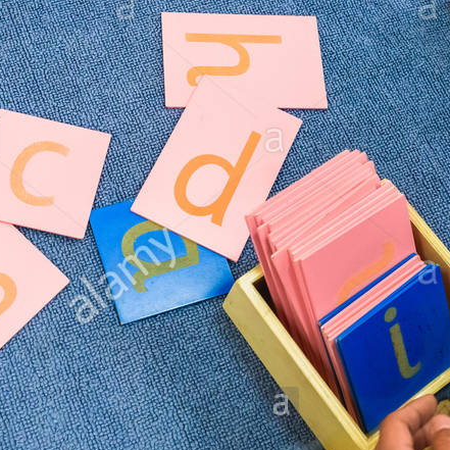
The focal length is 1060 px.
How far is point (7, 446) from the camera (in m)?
0.767
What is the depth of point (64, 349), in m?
0.796
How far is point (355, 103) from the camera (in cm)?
90.6
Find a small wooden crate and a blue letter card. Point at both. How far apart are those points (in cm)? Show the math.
Small wooden crate: pixel (309, 382), depth ≈ 74.4 cm
Blue letter card: pixel (399, 346), depth ≈ 77.2 cm
Difference in the image plane ≈ 7.1 cm
Depth difference = 77.2 - 74.4 = 2.8 cm
Distance = √(difference in the image plane² + depth difference²) = √(7.1² + 2.8²) = 7.6 cm
